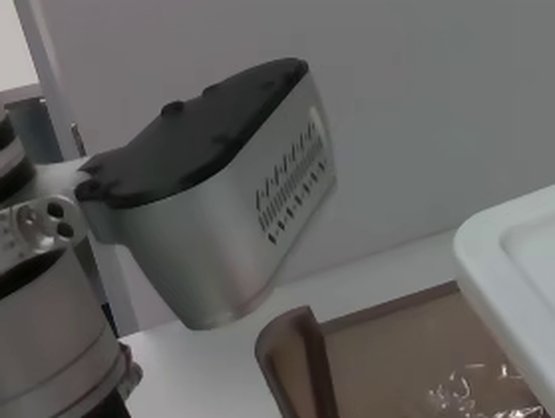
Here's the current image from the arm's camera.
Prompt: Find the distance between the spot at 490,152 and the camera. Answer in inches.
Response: Relative to the camera, the spot at 490,152 sits at a depth of 37.8 inches.

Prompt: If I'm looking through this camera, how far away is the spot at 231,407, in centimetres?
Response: In this image, the depth of the spot at 231,407 is roughly 76.8 centimetres.

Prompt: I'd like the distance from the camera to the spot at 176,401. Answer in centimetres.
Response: In camera coordinates, the spot at 176,401 has a depth of 78.2 centimetres.

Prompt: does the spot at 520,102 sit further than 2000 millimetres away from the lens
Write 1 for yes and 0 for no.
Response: 0

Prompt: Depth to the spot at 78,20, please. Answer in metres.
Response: The spot at 78,20 appears at a camera distance of 0.786 metres.

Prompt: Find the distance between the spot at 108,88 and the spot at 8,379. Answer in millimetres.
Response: Between the spot at 108,88 and the spot at 8,379, the distance is 474 millimetres.

